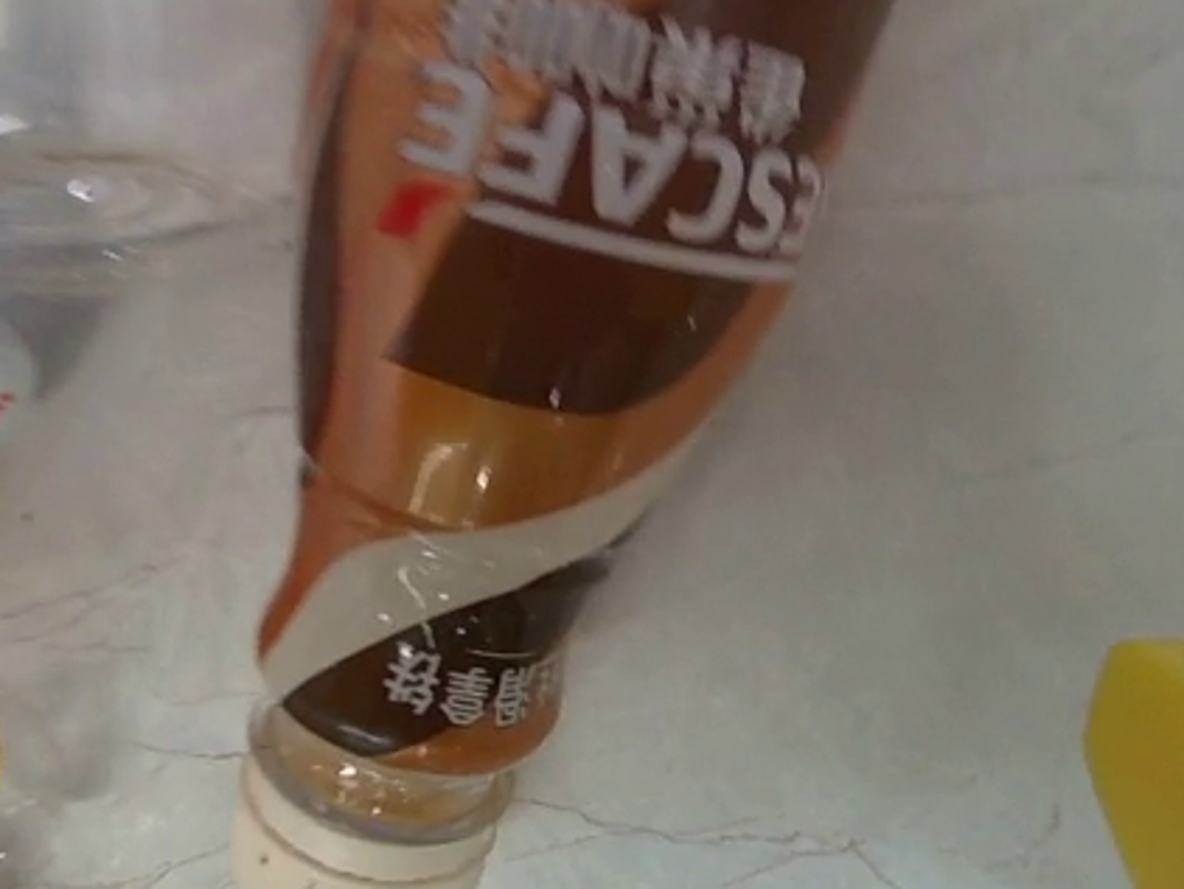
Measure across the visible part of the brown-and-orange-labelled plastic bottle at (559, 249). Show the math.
Actual size: about 4.9 cm
Edge pixels: (310, 166), (773, 320)
Size in pixels = sqrt((773 - 310)^2 + (320 - 166)^2) = 488 px
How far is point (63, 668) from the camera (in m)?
0.17
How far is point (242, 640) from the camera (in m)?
0.16
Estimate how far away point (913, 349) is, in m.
0.14
